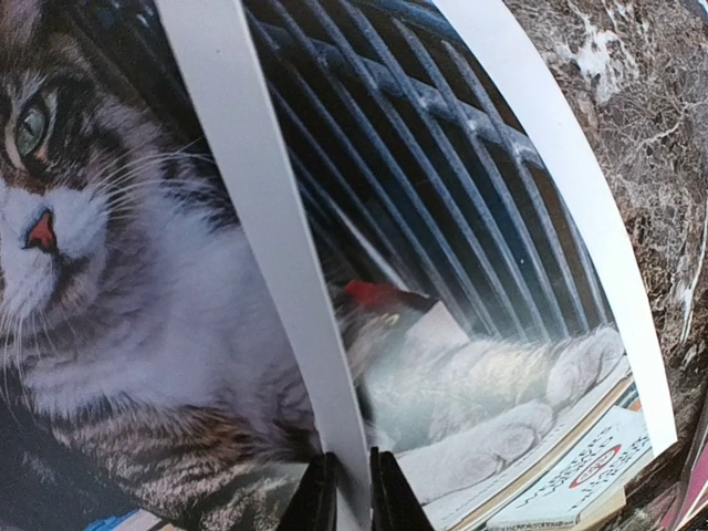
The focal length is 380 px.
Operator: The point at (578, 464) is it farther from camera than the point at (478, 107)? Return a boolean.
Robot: true
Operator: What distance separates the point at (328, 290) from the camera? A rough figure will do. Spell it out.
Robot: nine centimetres
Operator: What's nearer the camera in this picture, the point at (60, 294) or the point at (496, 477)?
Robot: the point at (60, 294)
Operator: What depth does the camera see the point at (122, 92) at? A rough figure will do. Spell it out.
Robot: seven centimetres
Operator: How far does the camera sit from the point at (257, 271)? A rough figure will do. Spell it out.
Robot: eight centimetres
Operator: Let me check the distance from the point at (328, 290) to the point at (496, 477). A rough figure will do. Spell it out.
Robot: ten centimetres
